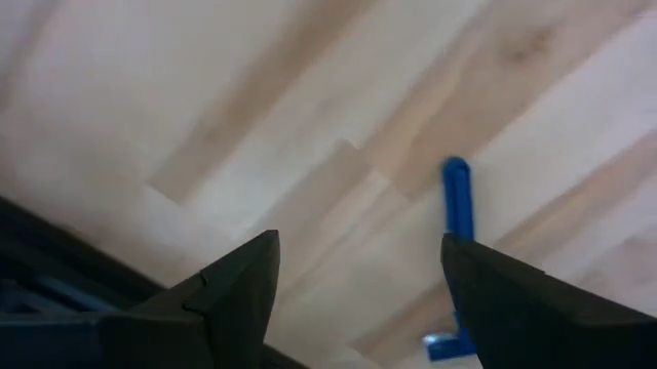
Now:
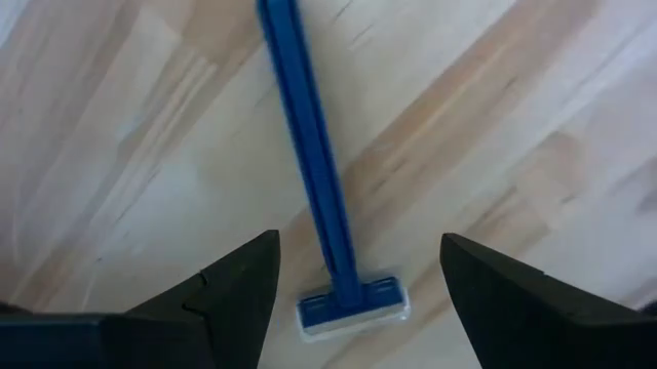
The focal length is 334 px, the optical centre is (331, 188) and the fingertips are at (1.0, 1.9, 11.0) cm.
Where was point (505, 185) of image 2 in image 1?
[589, 271]
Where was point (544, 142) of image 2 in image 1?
[620, 245]
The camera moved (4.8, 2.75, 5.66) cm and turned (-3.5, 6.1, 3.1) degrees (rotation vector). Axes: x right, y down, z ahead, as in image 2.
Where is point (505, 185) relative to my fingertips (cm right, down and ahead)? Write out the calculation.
In image 1: (589, 271)
Lens distortion: small
With the camera's turn undone = (589, 271) rotated by (3.5, -6.1, -3.1) degrees = (537, 233)
Shift in y = 233 - 185 = 48 px
Pixels from centre = 233 - 188 = 45 px
Depth = (focal length * move down - pixels from centre * move ahead) / shift = (334 * 2.75 - 45 * 5.66) / 48 = (918.5 - 254.7) / 48 = 663.8 / 48 = 13.8 cm
Right of the camera = (x - centre x) * depth / focal length = (505 - 331) * 13.8 / 334 = 7.2 cm
Down from the camera = (y - centre y) * depth / focal length = (185 - 188) * 13.8 / 334 = -0.1 cm
From the fingertips = (right, down, depth) - fingertips = (7.2, -0.1, 13.8) - (1.0, 1.9, 11.0) = (6.2, -2.0, 2.8) cm
Between the fingers? no
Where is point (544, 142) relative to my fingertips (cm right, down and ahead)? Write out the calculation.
In image 1: (620, 245)
Lens distortion: small
With the camera's turn undone = (620, 245) rotated by (3.5, -6.1, -3.1) degrees = (563, 207)
Shift in y = 207 - 142 = 65 px
Pixels from centre = 207 - 188 = 19 px
Depth = (focal length * move down - pixels from centre * move ahead) / shift = (334 * 2.75 - 19 * 5.66) / 65 = (918.5 - 107.54) / 65 = 810.96 / 65 = 12.5 cm
Right of the camera = (x - centre x) * depth / focal length = (544 - 331) * 12.5 / 334 = 8.0 cm
Down from the camera = (y - centre y) * depth / focal length = (142 - 188) * 12.5 / 334 = -1.7 cm
From the fingertips = (right, down, depth) - fingertips = (8.0, -1.7, 12.5) - (1.0, 1.9, 11.0) = (7.0, -3.6, 1.5) cm
Between the fingers? no
